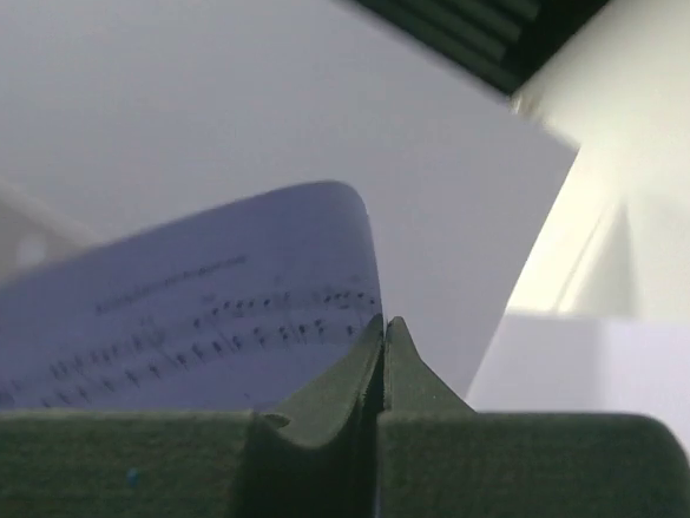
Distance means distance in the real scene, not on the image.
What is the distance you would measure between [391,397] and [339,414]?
12mm

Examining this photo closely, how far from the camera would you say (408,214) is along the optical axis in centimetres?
78.4

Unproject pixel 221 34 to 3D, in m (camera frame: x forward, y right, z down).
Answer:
(0.817, -0.189, -0.347)

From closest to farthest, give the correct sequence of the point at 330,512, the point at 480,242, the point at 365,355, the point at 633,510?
the point at 633,510
the point at 330,512
the point at 365,355
the point at 480,242

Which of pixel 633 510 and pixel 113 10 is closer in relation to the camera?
pixel 633 510

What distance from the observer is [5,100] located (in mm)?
811

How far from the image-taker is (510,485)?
3.0 cm

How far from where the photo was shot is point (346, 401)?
0.083 meters

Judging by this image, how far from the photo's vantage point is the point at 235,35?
816 millimetres

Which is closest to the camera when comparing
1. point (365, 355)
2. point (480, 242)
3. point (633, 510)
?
point (633, 510)

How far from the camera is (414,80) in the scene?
2.614ft

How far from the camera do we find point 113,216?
0.795m

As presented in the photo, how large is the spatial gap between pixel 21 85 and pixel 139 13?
20.3 cm

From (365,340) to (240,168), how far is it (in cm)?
71.4

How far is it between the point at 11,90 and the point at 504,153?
747 mm

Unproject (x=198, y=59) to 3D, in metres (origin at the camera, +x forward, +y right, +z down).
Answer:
(0.814, -0.222, -0.306)

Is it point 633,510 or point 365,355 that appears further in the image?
point 365,355

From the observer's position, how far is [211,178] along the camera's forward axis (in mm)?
796

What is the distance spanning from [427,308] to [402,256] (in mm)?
89

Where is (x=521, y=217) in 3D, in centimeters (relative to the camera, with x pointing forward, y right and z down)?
(78.6, 28.1, -6.5)

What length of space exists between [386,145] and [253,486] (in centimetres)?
78.2

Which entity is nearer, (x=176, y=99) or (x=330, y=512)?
(x=330, y=512)

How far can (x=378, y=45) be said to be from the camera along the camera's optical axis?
0.804 m
